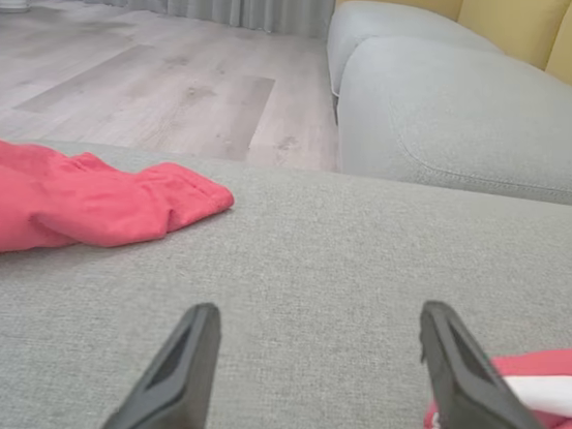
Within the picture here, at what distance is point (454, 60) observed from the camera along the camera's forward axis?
49.01 inches

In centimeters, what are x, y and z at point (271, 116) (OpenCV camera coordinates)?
(-5.0, -35.7, 192.6)

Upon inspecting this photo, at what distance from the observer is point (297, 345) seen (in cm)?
24.4

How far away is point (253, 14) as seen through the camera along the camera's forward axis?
371.6cm

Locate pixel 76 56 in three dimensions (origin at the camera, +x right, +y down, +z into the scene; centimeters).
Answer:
(-90.5, -67.9, 232.6)

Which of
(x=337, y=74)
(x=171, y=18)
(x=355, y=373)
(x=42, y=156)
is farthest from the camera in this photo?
(x=171, y=18)

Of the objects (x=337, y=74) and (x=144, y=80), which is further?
(x=144, y=80)

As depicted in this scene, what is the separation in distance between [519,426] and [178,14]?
13.155ft

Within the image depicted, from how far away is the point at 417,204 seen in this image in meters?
0.42

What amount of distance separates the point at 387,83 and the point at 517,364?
36.26 inches

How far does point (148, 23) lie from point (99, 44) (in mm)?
807

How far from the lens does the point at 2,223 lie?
0.28 metres

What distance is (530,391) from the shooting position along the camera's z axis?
0.544 feet

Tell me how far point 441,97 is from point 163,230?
2.276ft

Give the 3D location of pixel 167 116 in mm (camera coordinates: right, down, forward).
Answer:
(-395, -324, 1769)

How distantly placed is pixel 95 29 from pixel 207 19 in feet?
3.35

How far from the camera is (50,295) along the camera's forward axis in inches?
10.31

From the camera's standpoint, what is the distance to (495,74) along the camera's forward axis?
1142mm

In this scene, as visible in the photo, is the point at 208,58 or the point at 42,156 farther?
the point at 208,58

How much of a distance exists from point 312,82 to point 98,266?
2.31 meters

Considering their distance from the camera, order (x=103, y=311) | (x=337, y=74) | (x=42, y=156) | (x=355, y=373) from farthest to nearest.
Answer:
(x=337, y=74), (x=42, y=156), (x=103, y=311), (x=355, y=373)

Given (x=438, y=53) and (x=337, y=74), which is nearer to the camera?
(x=438, y=53)

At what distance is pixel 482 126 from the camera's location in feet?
2.44
